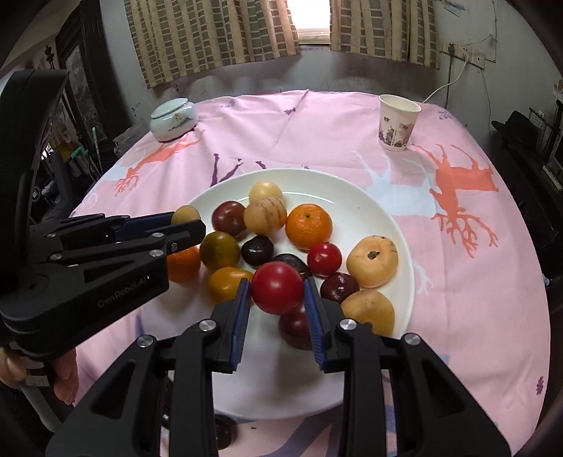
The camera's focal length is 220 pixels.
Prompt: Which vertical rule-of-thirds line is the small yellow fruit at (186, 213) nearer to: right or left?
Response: left

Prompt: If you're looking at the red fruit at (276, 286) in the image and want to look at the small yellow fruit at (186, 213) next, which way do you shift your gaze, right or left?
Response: left

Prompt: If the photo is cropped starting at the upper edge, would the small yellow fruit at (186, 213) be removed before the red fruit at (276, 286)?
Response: yes

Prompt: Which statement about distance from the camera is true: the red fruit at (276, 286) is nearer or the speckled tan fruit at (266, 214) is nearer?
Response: the red fruit is nearer

